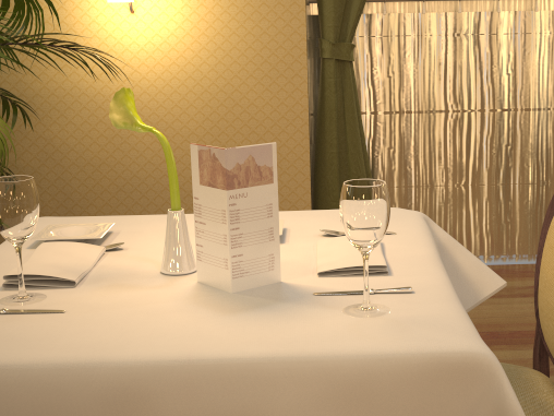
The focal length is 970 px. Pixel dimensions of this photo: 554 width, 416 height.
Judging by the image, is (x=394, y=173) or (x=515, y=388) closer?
(x=515, y=388)

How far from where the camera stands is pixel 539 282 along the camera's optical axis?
2.17 meters

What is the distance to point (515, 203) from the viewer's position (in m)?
4.79

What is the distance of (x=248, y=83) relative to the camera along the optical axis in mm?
4551

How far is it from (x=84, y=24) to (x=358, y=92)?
1.32 m

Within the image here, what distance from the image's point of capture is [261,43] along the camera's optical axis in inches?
178

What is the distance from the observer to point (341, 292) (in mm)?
1799

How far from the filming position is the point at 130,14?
4.51 meters

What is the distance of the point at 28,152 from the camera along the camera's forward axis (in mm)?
4659

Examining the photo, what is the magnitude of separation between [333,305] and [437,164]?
124 inches

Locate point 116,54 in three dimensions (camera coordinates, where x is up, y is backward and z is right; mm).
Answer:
(712, -4550, -740)

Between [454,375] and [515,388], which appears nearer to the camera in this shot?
[454,375]

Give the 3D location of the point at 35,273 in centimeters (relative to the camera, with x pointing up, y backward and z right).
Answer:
(-13, -192, -47)

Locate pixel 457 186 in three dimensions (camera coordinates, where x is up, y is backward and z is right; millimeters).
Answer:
(109, -4781, 902)

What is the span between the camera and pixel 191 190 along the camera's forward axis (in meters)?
4.67

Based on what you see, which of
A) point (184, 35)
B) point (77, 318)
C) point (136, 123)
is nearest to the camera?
point (77, 318)

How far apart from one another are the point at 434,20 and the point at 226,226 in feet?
10.2

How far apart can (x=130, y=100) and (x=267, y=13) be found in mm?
2617

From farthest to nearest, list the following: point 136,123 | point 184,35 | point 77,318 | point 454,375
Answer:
1. point 184,35
2. point 136,123
3. point 77,318
4. point 454,375

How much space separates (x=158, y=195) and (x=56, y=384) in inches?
126

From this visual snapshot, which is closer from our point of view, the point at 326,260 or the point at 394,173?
the point at 326,260

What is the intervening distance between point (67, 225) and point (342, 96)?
2.42 meters

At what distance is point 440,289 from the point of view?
180 cm
